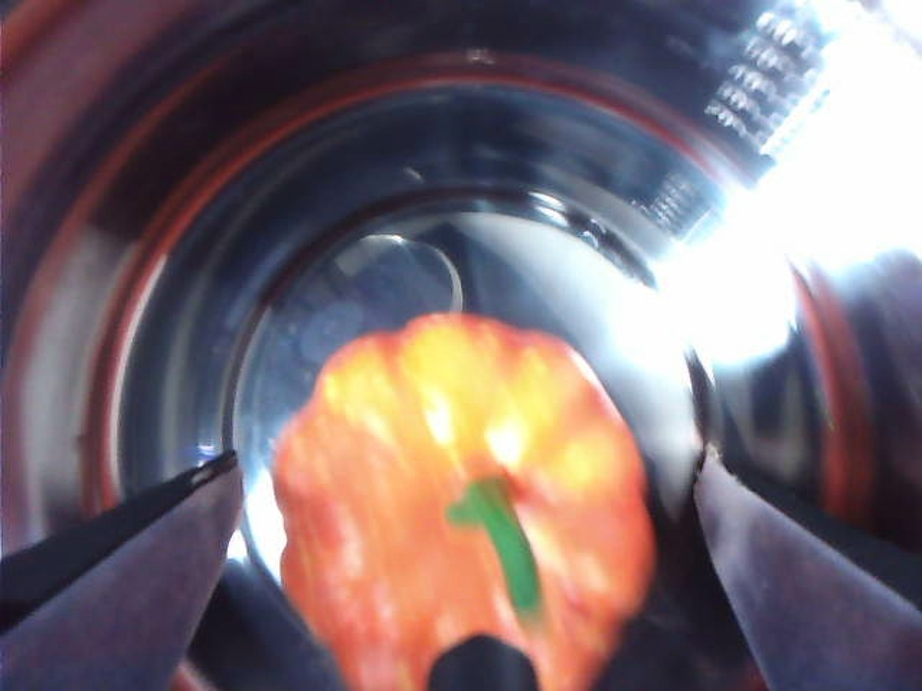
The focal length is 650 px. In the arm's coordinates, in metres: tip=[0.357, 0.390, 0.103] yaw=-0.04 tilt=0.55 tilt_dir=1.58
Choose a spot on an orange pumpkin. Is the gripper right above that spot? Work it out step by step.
Orange pumpkin: at (440, 418)
Spot straight below the gripper: (472, 469)
Offset right in the picture: about -0.005 m
Offset up in the picture: about 0.009 m
Picture right, in the arm's axes = (cos(yaw), sin(yaw)) = (cos(-0.04), sin(-0.04)) = (0.999, -0.040)
Picture up, in the arm's axes = (-sin(yaw), cos(yaw)) = (0.040, 0.999)
Move = offset right * picture right + offset up * picture up = -0.005 * (0.999, -0.040) + 0.009 * (0.040, 0.999) = (-0.005, 0.009) m
Target = tip + move = (0.357, 0.390) + (-0.005, 0.009) = (0.352, 0.399) m
Distance to move = sqrt((-0.005)^2 + 0.009^2) = 0.010 m
Lined up (within 0.02 m)? 0.010 < 0.02, so yes
